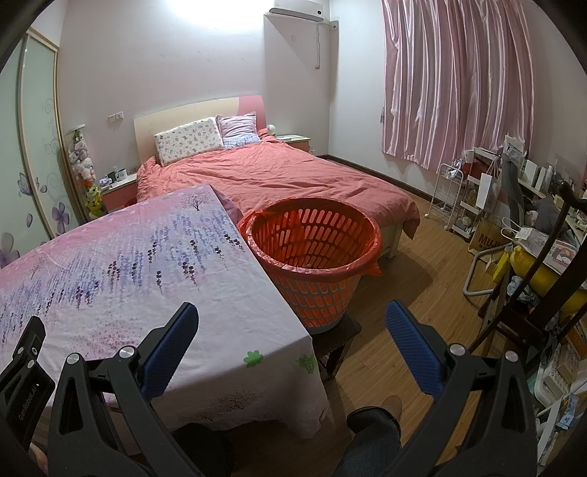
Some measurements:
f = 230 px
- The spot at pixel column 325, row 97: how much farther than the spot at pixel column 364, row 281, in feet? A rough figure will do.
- 5 ft
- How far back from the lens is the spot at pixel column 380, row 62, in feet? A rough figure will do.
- 7 ft
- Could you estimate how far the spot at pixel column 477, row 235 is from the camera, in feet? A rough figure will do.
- 5 ft
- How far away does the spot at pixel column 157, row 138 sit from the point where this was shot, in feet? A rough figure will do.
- 6 ft
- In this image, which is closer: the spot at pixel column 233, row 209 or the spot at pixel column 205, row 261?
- the spot at pixel column 205, row 261
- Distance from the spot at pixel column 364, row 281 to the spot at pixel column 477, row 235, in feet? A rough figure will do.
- 4 ft
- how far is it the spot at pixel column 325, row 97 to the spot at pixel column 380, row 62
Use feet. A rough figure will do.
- 3 ft
